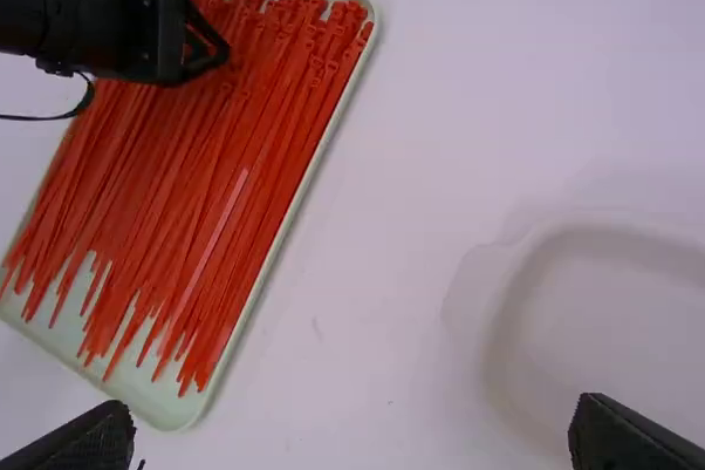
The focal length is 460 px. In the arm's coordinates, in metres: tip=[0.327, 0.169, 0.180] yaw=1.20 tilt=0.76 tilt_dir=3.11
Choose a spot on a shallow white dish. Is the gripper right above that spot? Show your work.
Shallow white dish: pixel (478, 308)
Spot straight below the gripper: (457, 388)
Error right in the picture ~ 0.018 m
Error up in the picture ~ 0.045 m
Picture right, in the arm's axes = (cos(yaw), sin(yaw)) = (cos(1.20), sin(1.20)) = (0.362, 0.932)
Picture up, in the arm's axes = (-sin(yaw), cos(yaw)) = (-0.932, 0.362)
Move = error right * picture right + error up * picture up = 0.018 * (0.362, 0.932) + 0.045 * (-0.932, 0.362) = (-0.035, 0.033) m
Target = tip + move = (0.327, 0.169) + (-0.035, 0.033) = (0.292, 0.202) m
Distance to move = sqrt((-0.035)**2 + 0.033**2) = 0.048 m
Lined up (within 0.02 m)? 0.048 >= 0.02, so no
